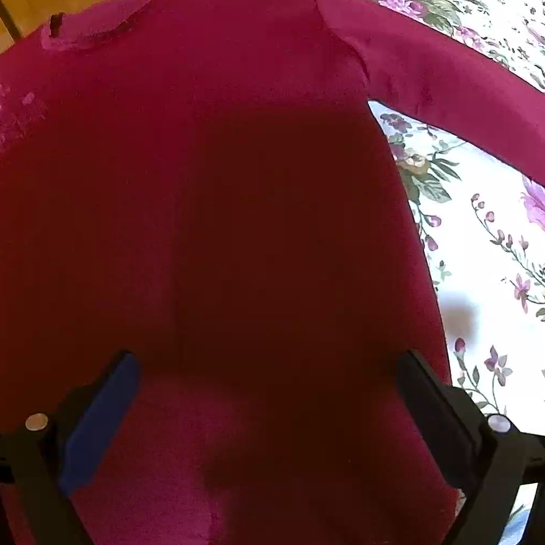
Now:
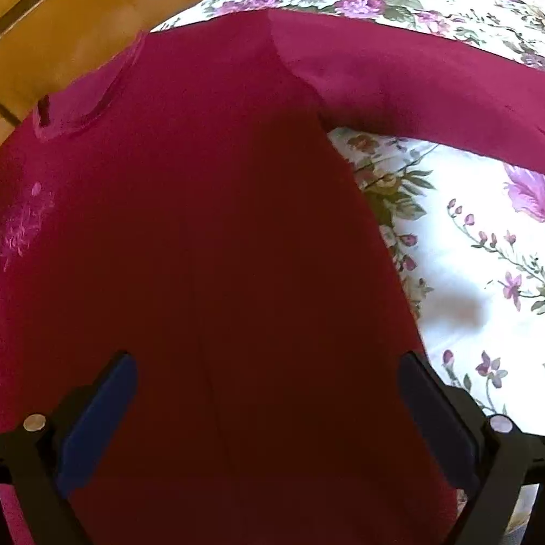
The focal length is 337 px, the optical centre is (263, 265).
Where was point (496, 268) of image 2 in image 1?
[509, 267]
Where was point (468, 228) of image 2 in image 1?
[488, 224]
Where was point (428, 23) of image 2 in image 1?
[464, 37]
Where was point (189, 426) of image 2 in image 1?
[166, 385]
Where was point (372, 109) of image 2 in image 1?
[410, 91]
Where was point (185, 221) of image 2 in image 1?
[199, 150]
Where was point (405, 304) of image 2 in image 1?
[428, 282]
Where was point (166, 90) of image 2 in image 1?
[198, 26]
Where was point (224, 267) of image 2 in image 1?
[238, 205]
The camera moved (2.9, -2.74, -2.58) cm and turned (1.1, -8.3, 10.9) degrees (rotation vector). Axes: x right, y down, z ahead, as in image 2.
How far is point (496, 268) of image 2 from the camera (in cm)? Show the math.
Same point in image 1: (509, 267)
Lens distortion: too large to triangulate
Depth ~ 16.6 cm
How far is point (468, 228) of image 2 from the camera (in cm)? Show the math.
Same point in image 1: (488, 224)
Lens distortion: too large to triangulate
Depth ~ 17.7 cm
